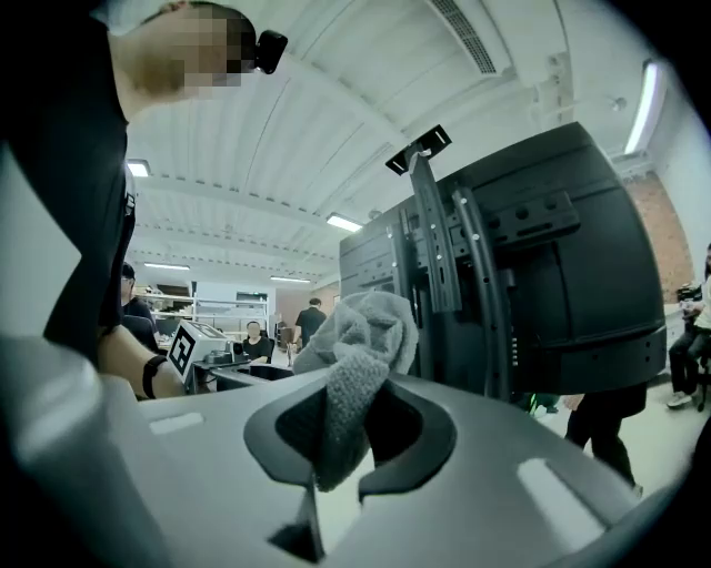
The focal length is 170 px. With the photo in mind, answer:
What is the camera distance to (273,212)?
2.137 metres

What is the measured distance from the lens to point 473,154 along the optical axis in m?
1.394

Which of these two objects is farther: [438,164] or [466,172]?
[438,164]

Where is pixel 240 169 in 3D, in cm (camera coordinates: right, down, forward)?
(-132.5, -129.9, 149.8)

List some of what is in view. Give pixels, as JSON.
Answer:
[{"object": "grey cloth", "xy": [361, 332]}]

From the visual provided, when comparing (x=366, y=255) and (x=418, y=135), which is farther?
(x=418, y=135)

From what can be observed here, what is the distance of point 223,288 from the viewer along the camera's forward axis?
4.036m

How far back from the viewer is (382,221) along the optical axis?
73.0 centimetres

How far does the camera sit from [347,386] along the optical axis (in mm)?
77

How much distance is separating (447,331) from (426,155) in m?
0.549

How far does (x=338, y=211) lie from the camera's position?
252.5cm

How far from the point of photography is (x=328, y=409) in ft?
0.253

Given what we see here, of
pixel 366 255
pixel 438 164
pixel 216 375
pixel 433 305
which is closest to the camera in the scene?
pixel 216 375

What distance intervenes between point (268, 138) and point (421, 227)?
1793 mm

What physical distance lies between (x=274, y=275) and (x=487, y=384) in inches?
193.61

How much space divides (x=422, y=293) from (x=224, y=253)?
447.5cm

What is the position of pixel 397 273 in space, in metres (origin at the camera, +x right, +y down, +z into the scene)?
(0.113, -0.022, 0.447)

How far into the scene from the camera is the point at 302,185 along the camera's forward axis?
193.7 cm
